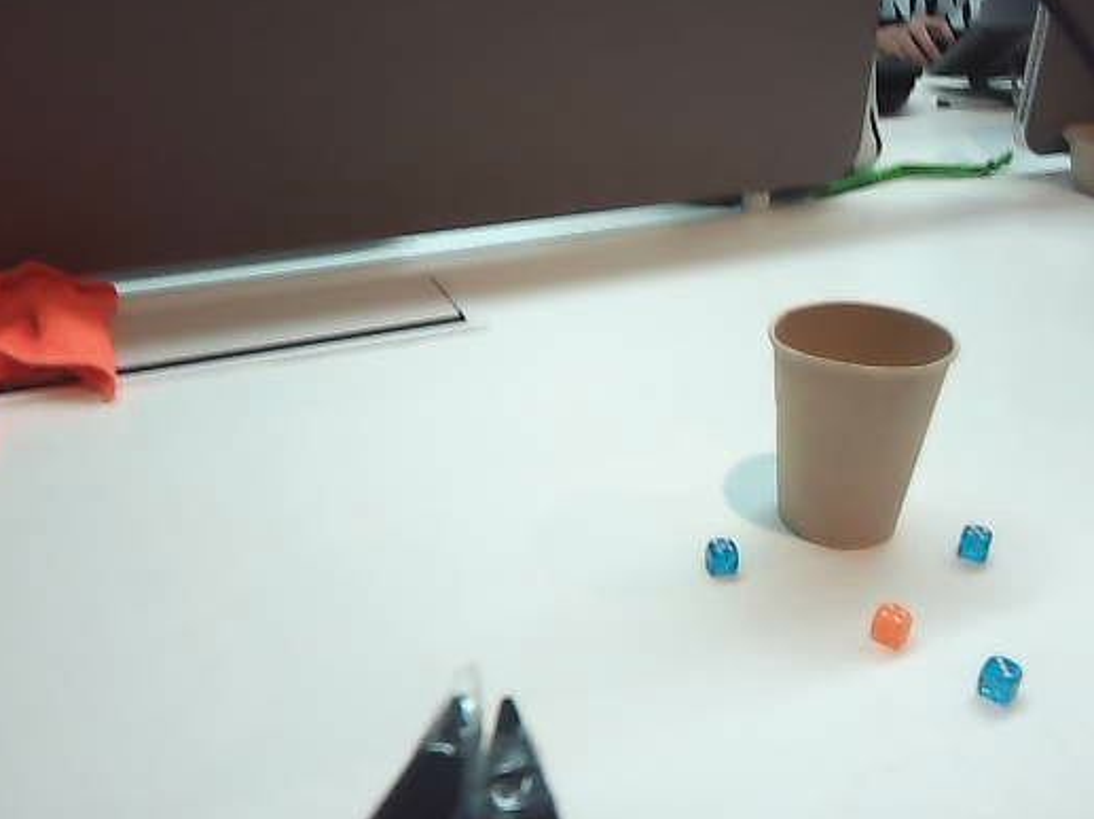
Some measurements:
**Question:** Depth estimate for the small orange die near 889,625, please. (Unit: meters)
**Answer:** 0.363 meters or so.

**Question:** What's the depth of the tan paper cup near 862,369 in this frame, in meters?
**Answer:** Roughly 0.376 meters.

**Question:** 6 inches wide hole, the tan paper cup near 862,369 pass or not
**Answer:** Yes.

